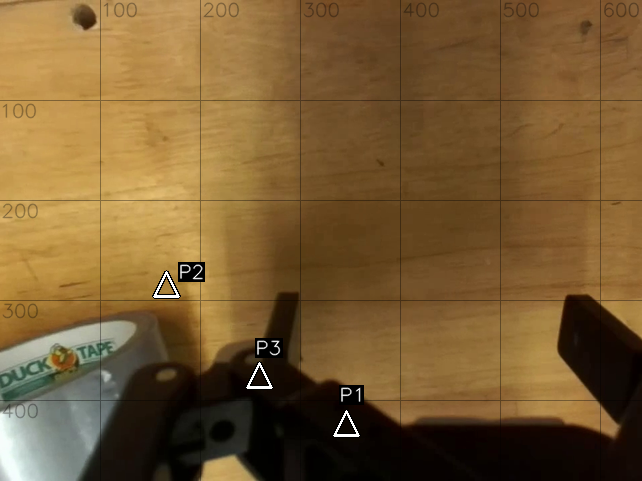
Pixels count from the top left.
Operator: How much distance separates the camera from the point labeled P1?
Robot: 0.086m
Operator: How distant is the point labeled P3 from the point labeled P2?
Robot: 0.124m
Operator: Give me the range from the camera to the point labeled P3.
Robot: 0.109m
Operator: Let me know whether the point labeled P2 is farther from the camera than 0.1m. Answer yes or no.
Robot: yes
